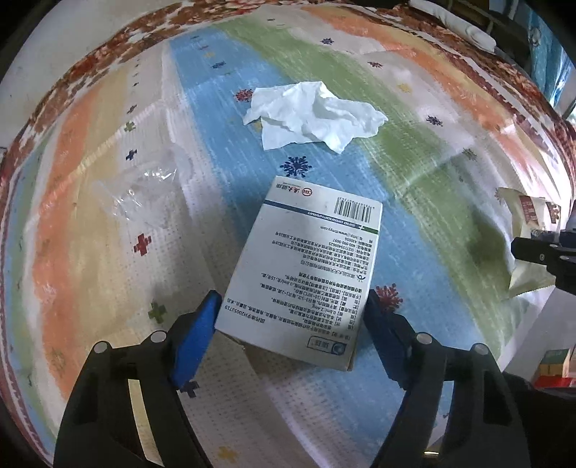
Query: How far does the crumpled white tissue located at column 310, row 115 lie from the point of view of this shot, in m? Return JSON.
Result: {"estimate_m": 0.17}
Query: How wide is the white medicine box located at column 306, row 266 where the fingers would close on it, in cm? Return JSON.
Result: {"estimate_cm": 7}
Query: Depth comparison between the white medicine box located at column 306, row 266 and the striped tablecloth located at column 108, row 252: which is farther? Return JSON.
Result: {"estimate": "striped tablecloth"}
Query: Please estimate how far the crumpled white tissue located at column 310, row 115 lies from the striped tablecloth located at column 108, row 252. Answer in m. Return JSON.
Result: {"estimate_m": 0.22}
